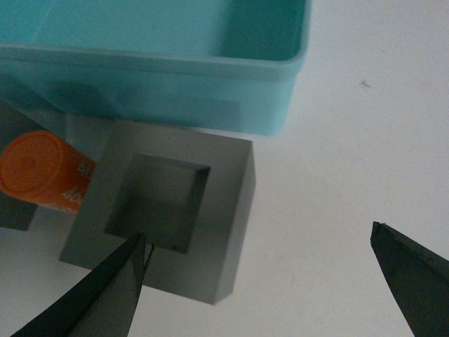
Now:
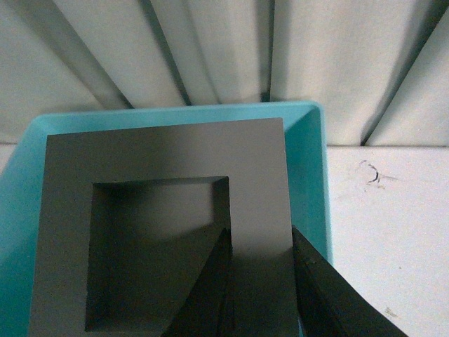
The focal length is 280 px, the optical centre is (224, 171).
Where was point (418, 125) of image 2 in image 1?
out of view
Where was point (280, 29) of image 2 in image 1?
out of view
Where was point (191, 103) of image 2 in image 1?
out of view
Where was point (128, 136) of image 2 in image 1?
moved
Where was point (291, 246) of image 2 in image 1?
on the gripper
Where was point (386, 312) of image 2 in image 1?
[361, 87]
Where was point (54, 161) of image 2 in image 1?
moved
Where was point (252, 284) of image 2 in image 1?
moved
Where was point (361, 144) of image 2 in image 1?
out of view
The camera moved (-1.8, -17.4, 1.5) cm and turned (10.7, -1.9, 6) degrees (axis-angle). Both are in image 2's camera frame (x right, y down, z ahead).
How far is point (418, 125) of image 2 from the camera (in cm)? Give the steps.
In image 1: out of view, so can't triangulate
Depth ≈ 28.5 cm
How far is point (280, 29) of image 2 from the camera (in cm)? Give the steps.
In image 1: out of view, so can't triangulate
Depth ≈ 20.0 cm
